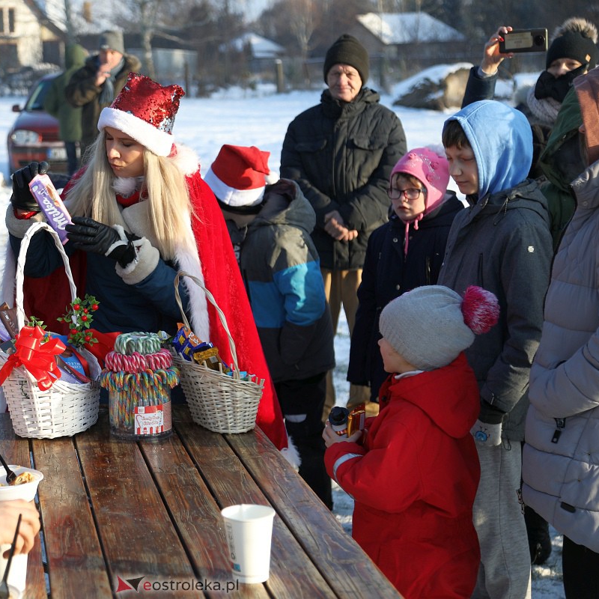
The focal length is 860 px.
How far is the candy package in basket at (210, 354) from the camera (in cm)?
272.3
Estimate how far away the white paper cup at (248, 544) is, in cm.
180.1
